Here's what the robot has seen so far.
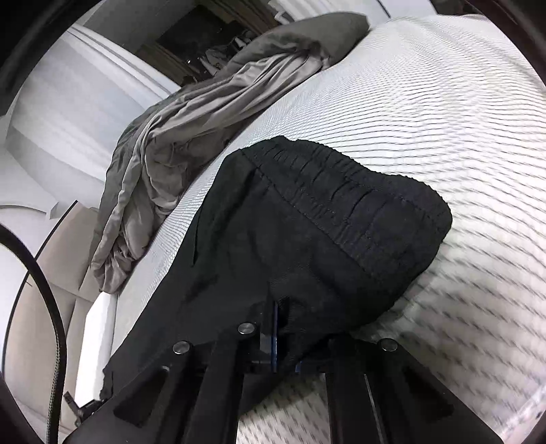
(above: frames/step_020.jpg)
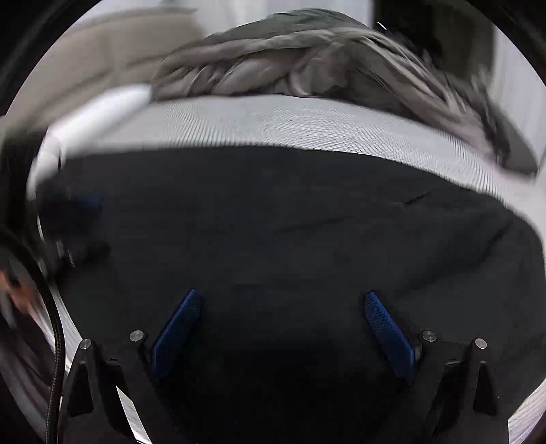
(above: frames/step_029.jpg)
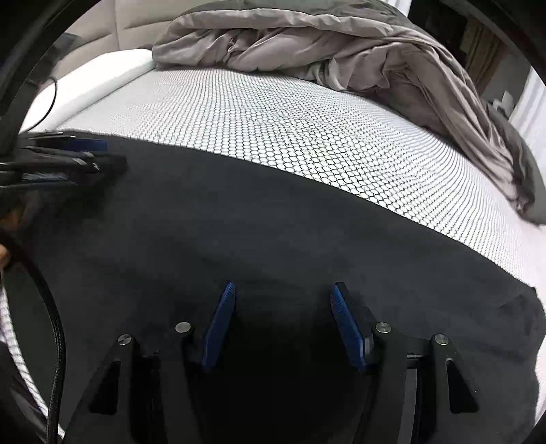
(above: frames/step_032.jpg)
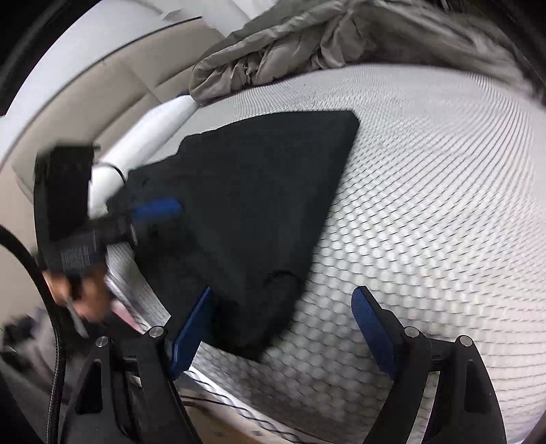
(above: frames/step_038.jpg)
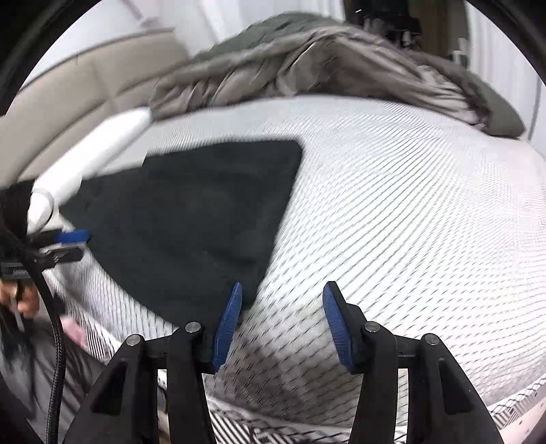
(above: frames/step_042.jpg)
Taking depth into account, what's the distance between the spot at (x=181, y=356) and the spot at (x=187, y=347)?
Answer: 5mm
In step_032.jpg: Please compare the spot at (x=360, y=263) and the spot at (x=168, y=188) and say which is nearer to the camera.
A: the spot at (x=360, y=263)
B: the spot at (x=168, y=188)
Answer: A
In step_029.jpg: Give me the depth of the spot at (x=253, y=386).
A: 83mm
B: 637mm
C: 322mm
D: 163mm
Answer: A
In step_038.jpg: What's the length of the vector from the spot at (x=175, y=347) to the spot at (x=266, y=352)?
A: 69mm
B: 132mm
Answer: A
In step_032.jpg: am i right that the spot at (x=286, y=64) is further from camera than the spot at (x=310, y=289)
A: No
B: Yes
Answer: B
